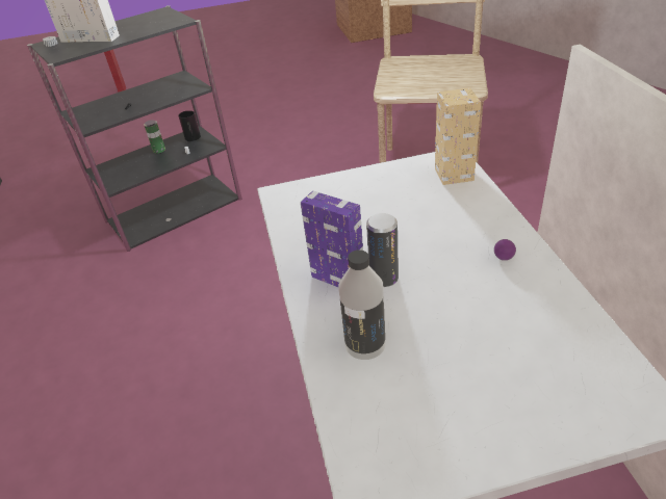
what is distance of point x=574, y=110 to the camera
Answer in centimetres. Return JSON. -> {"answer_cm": 132.3}
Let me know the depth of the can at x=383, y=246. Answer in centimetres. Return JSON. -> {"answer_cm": 94.9}
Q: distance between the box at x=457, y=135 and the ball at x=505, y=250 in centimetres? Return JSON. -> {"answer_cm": 29.0}
